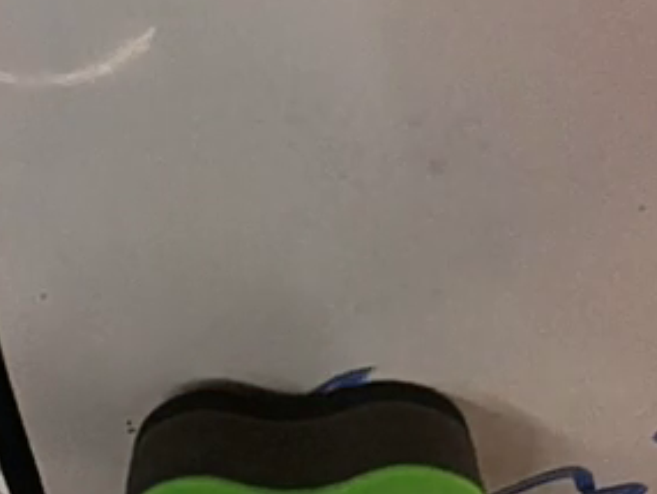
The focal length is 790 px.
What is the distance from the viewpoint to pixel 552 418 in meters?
0.087

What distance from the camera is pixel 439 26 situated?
61mm

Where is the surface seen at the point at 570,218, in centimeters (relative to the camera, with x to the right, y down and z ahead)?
(2.3, -0.3, 7.1)

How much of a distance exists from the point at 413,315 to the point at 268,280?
15mm

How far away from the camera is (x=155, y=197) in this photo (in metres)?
0.071

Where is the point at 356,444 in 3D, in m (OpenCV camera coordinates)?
(0.003, 0.019, 0.075)

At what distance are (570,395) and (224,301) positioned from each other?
1.58 inches

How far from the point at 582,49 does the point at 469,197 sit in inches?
0.67

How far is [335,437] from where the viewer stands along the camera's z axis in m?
0.076

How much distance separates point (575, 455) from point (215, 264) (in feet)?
0.166

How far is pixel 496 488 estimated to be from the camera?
3.77 inches

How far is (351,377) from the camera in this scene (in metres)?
0.083

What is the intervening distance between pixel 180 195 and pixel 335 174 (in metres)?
0.014

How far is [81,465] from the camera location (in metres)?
0.097

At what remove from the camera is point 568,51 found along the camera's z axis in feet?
0.200

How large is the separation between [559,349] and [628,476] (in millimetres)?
27

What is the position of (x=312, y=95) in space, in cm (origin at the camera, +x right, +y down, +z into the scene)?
(-0.1, -1.3, 6.5)

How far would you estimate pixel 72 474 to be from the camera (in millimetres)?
99
